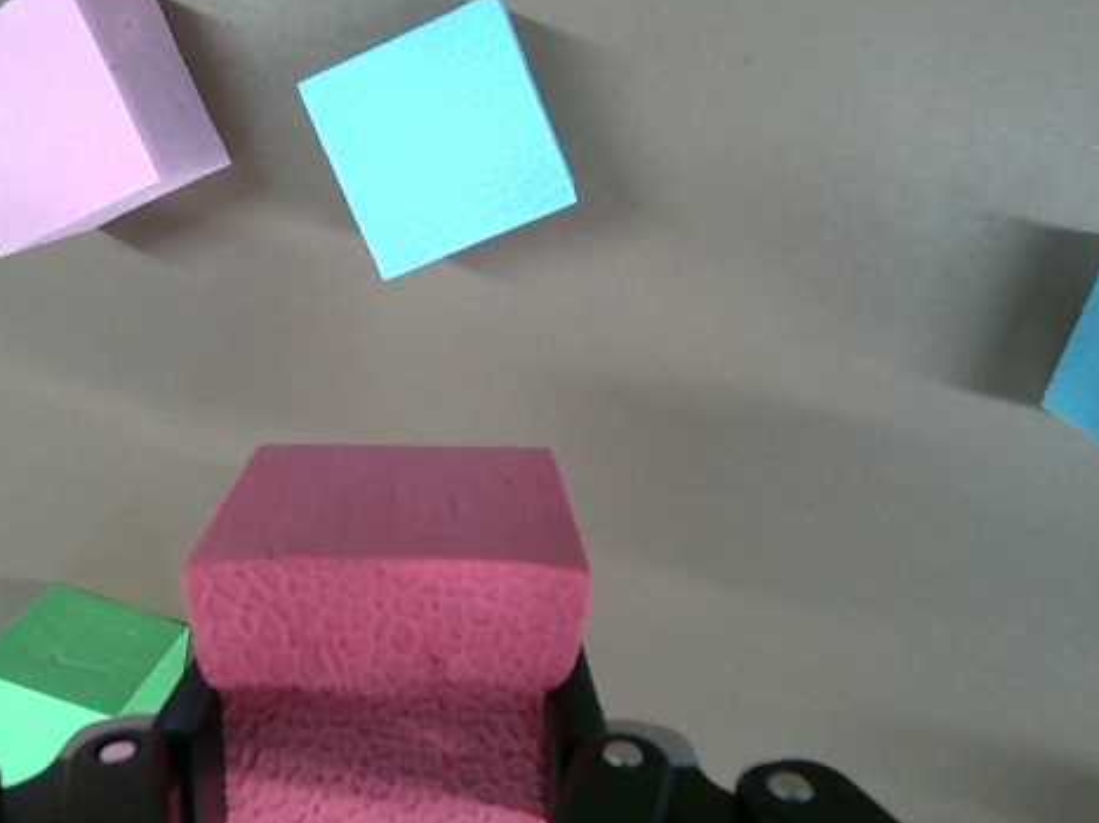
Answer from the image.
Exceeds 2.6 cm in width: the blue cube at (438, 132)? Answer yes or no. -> Yes
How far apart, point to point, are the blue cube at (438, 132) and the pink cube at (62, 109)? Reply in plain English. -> Around 11.0 cm.
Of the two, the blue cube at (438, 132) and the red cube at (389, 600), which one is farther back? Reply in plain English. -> The farther one is the blue cube.
